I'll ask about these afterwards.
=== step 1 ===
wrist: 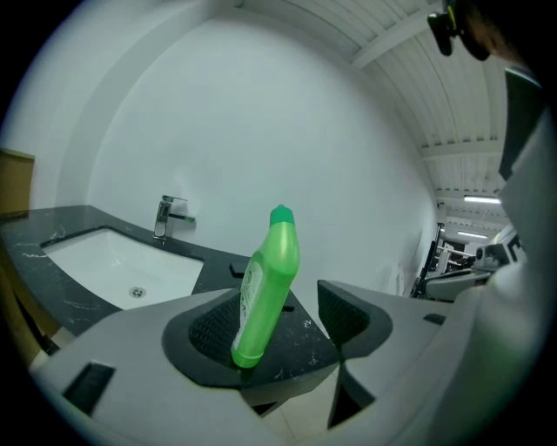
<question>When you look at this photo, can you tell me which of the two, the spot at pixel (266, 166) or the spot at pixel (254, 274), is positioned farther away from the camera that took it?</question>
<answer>the spot at pixel (266, 166)</answer>
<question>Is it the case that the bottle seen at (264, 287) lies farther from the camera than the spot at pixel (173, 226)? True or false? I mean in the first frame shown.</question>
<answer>false</answer>
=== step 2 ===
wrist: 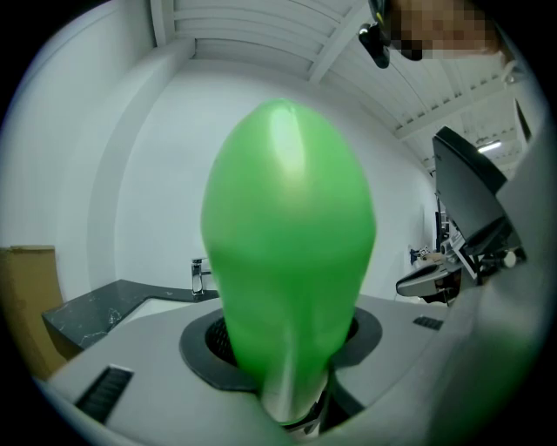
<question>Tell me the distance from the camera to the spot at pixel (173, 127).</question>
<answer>543 millimetres</answer>
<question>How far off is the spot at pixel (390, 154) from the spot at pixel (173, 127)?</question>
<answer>2195 millimetres</answer>
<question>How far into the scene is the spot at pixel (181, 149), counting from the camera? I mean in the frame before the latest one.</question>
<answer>423 millimetres</answer>
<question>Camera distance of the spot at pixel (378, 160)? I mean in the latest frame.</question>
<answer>1132 millimetres</answer>
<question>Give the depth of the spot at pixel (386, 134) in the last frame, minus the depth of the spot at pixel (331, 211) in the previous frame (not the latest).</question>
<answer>606 millimetres</answer>
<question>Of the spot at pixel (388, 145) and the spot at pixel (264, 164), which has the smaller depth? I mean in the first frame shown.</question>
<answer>the spot at pixel (264, 164)</answer>
